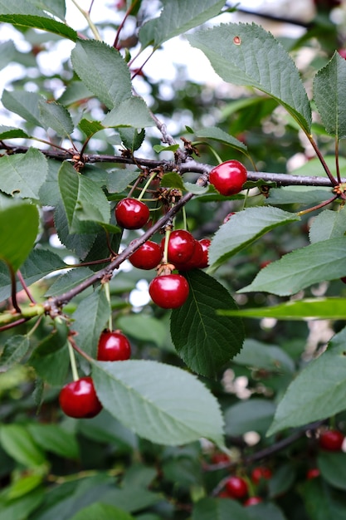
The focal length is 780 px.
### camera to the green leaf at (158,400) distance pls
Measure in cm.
35.1 cm.

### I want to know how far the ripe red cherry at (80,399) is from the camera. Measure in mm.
The ripe red cherry at (80,399) sits about 376 mm away.

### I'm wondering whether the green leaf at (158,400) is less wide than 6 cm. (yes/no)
Yes

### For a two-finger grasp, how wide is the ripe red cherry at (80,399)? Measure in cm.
Probably around 2.0 cm.

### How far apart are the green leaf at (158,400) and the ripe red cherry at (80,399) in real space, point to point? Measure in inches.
Just about 1.8 in.

